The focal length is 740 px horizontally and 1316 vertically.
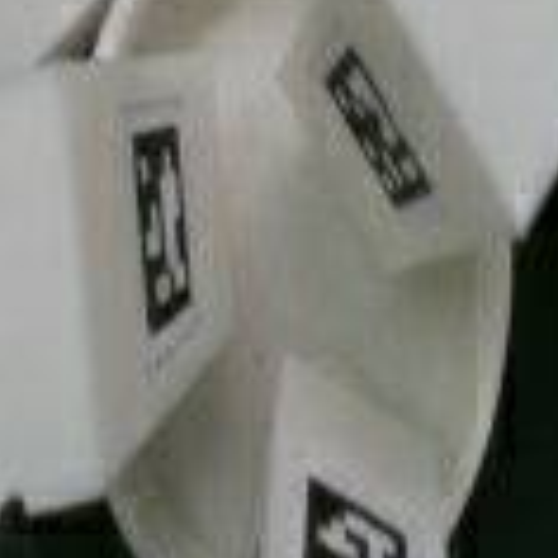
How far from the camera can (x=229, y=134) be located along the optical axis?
186 millimetres

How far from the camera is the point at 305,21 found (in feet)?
0.440

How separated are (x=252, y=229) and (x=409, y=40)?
0.293 ft

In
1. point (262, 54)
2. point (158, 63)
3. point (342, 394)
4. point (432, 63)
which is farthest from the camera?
point (262, 54)

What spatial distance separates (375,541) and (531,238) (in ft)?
0.280

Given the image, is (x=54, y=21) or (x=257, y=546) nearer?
(x=257, y=546)

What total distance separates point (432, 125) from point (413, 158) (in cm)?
1.4

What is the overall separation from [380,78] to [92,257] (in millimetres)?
48

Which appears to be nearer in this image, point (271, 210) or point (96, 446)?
point (96, 446)

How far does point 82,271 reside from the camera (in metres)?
0.106

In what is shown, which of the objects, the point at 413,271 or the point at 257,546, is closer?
the point at 257,546

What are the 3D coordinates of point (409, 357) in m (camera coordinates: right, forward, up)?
(0.033, 0.190, -0.011)

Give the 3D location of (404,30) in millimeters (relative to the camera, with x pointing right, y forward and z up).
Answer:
(18, 103, 20)

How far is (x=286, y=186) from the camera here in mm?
187

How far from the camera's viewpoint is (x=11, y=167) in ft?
0.341

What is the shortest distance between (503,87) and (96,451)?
64 millimetres

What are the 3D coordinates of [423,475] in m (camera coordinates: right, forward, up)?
(0.030, 0.157, -0.023)

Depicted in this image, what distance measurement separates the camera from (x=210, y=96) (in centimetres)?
16.2

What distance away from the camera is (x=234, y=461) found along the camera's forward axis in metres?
0.192

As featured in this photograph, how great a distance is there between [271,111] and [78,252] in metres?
0.087

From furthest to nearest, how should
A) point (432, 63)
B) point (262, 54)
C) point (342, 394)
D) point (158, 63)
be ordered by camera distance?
point (262, 54) > point (342, 394) > point (158, 63) > point (432, 63)

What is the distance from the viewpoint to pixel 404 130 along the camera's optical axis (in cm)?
12.2

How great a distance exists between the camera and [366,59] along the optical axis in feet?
0.395
